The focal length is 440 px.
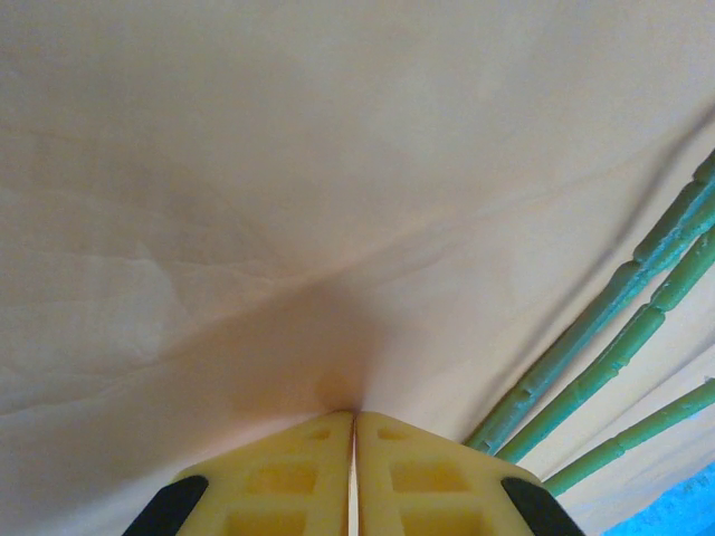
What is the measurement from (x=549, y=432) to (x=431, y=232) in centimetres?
10.8

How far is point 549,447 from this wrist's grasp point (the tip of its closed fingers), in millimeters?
104

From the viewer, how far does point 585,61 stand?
6.2 cm

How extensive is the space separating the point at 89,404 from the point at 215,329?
2.2 centimetres

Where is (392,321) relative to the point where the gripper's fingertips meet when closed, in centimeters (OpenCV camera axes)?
(0.7, -2.5, -1.2)

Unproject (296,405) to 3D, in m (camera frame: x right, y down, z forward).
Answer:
(-0.010, 0.026, 0.086)

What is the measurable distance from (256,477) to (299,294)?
1.17 inches

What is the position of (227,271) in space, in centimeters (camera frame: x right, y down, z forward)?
(-1.7, 0.0, 6.1)

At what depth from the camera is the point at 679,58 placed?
0.07 meters

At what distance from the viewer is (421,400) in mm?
103

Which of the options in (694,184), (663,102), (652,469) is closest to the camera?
(663,102)

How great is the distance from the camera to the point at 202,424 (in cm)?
7.9

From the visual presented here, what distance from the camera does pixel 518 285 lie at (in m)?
0.09

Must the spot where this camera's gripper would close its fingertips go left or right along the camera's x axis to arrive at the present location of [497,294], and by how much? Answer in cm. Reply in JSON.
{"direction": "right", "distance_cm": 2.9}

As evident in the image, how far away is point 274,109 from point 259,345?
0.127 ft

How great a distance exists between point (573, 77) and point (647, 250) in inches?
2.39

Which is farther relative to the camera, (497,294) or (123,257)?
(497,294)

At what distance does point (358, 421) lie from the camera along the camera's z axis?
8.5 cm

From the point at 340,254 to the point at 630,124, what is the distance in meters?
0.05

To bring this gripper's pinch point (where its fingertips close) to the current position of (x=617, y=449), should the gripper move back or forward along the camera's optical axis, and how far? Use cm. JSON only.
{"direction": "forward", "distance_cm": 9.3}

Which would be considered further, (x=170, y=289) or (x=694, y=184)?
(x=694, y=184)

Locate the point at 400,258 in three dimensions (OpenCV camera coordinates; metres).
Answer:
(0.008, -0.002, 0.072)

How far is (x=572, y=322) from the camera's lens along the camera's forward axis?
0.357ft

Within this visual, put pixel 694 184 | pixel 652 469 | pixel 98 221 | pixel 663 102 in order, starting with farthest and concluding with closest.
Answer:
pixel 652 469 > pixel 694 184 > pixel 663 102 > pixel 98 221

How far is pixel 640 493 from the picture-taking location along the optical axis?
0.875ft

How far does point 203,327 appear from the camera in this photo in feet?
0.22
